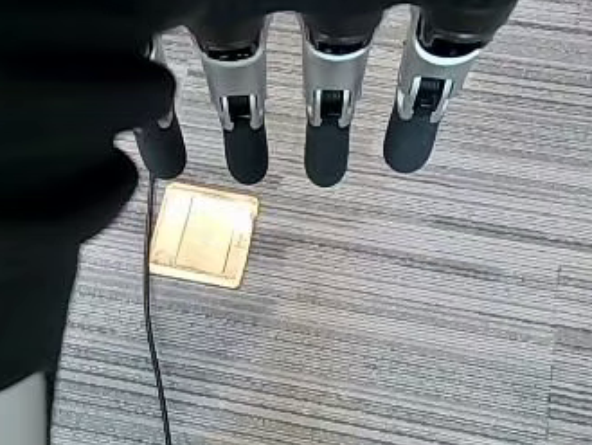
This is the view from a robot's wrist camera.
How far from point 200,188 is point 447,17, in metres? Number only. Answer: 0.513
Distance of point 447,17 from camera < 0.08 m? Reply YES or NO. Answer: NO
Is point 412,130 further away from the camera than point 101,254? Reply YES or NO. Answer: NO
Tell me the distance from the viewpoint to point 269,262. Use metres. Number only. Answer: 0.594
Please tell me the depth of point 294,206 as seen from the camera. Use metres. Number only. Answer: 0.613
